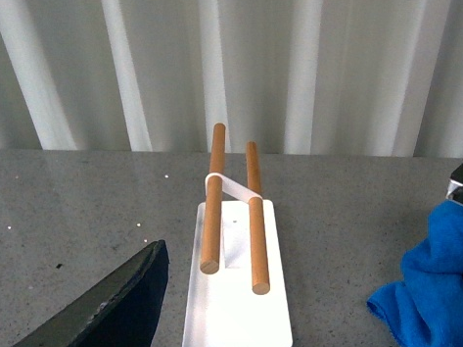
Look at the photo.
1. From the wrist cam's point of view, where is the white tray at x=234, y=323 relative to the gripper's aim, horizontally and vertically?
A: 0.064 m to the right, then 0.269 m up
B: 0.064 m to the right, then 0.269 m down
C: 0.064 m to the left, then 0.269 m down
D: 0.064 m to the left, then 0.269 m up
C
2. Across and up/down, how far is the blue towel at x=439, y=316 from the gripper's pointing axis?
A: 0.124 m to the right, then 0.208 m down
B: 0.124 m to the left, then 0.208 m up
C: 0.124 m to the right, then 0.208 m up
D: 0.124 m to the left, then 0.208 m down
A
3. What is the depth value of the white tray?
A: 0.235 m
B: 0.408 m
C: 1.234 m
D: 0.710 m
B
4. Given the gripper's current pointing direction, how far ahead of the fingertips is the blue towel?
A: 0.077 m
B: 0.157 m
B
